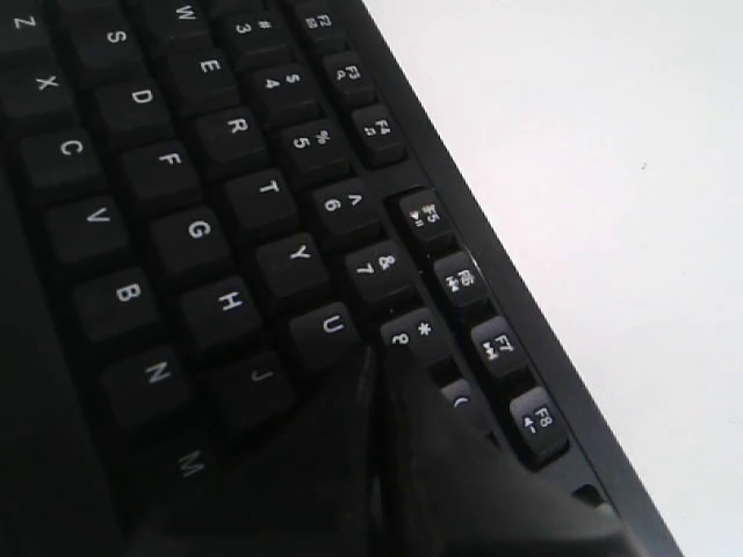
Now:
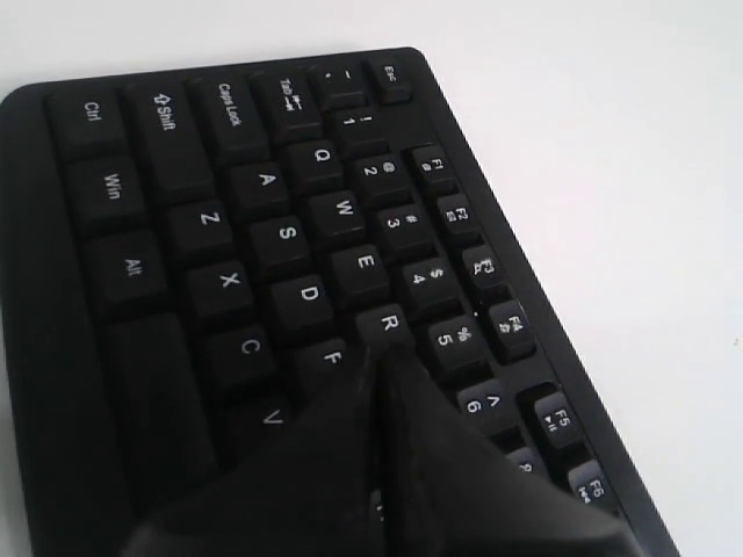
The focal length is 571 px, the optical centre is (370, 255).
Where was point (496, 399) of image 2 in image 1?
[358, 198]
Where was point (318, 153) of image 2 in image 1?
out of view
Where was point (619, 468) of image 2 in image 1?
[493, 261]
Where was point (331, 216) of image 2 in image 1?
[169, 21]
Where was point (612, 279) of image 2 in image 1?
[509, 105]
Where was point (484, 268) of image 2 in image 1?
[349, 74]
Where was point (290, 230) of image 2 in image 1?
[120, 34]
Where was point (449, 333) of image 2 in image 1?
[307, 137]
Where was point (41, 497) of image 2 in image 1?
out of view
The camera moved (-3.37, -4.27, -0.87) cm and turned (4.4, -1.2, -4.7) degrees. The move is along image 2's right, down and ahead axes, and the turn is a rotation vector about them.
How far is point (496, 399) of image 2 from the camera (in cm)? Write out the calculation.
Same point in image 1: (358, 198)
Lens distortion: small
Corrected for the turn = (358, 198) rotated by (-4.4, 1.2, 4.7) degrees = (373, 242)
Parallax in y = 242 - 399 = -157 px
Pixels from centre = 242 - 255 = -13 px
Depth = (focal length * move down - pixels from centre * move ahead) / parallax = (571 * (-4.27) - (-13) * (-0.87)) / (-157) = (-2438.17 - 11.31) / (-157) = -2449.48 / (-157) = 15.6 cm
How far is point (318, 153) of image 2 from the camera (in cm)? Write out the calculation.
Same point in image 1: out of view, so can't triangulate
Depth by eye: about 17.5 cm
